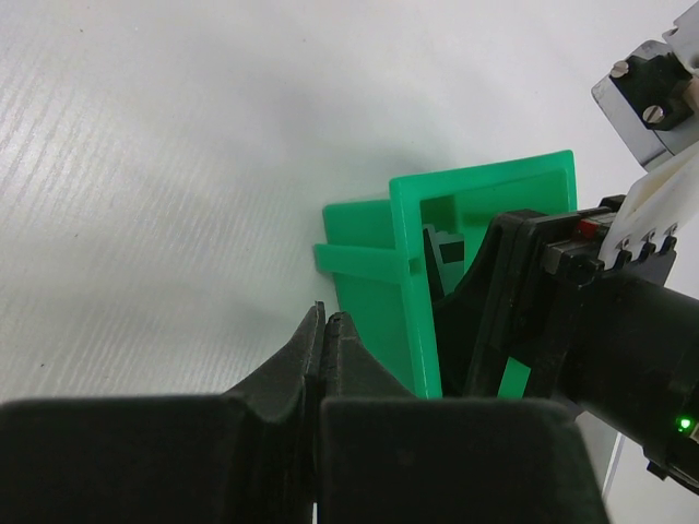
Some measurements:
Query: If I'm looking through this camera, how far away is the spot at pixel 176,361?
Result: 19.5 cm.
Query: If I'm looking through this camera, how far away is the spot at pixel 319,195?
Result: 23.1 cm.
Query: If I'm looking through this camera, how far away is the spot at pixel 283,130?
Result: 21.7 cm.
